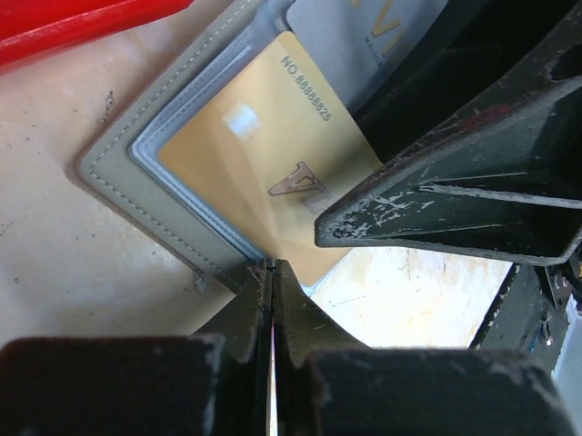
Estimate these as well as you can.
The z-distance from the camera to the spot at [554, 130] is four inches.
The spot at [267, 253] sits six inches from the camera.
In camera coordinates, the spot at [525, 274] has a depth of thirteen inches.
Taking the spot at [115, 268] as the reference, the spot at [541, 342] is farther away by nine inches.
From the lens, the spot at [421, 168] is about four inches away.
In camera coordinates, the spot at [340, 123] has a depth of five inches.
